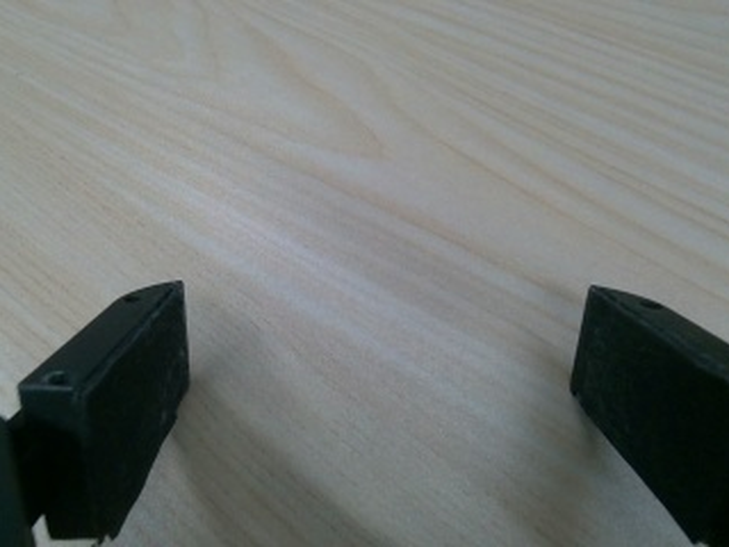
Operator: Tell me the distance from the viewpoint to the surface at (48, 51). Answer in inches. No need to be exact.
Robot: 6 in from the camera.
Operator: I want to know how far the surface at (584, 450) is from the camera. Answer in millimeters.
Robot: Somewhere near 99 mm.
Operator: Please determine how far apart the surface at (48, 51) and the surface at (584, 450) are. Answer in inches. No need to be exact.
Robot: 7 in
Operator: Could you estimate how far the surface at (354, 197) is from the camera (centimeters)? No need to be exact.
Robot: Approximately 13 cm.
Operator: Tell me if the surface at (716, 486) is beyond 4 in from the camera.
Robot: no
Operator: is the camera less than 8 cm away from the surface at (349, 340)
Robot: no
